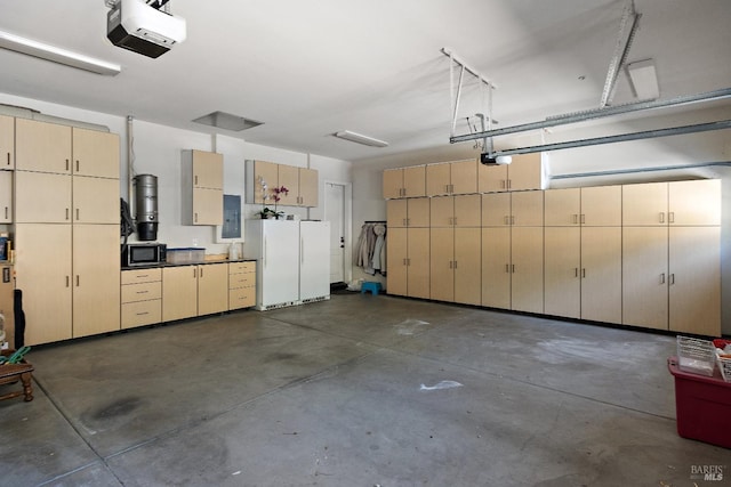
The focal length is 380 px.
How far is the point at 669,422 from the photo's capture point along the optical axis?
2.67 meters

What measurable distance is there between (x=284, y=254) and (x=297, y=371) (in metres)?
3.22

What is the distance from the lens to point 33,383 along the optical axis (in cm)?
335

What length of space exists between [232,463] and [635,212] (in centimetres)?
556

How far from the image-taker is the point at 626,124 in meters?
5.36

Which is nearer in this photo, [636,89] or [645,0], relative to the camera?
[645,0]

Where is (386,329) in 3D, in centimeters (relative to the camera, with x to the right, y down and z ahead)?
(29, 118, 520)

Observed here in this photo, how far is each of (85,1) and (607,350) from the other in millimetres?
5767

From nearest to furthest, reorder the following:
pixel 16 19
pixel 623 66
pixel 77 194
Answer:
pixel 16 19 → pixel 623 66 → pixel 77 194

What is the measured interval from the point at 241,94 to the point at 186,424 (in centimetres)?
350

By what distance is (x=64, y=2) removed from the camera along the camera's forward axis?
2619 millimetres

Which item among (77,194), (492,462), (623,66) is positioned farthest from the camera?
(77,194)

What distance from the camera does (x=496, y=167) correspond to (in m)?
6.14

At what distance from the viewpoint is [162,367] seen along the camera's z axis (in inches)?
145

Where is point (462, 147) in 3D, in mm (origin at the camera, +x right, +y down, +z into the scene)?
(1797, -1786, 7008)

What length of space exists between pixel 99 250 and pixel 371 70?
3.91 meters

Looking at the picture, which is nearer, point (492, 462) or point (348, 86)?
point (492, 462)

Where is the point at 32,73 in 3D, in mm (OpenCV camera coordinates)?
(-3350, -1712, 3787)

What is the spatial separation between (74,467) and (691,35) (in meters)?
5.36

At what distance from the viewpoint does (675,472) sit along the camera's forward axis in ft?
6.98

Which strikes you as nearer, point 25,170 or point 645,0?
point 645,0

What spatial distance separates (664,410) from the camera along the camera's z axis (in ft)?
9.37

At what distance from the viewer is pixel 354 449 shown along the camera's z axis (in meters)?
2.35
